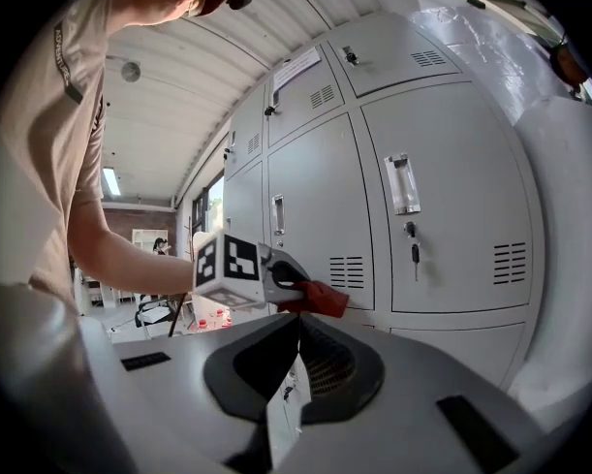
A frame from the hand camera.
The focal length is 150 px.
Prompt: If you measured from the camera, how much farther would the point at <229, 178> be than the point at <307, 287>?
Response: Approximately 343 mm

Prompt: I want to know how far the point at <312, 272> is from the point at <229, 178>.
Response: Approximately 544 mm

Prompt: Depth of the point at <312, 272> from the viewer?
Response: Approximately 317 mm

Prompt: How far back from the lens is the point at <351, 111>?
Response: Approximately 257 mm

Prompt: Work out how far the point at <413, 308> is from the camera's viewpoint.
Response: Approximately 187 mm

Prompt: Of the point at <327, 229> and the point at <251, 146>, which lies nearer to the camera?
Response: The point at <327, 229>

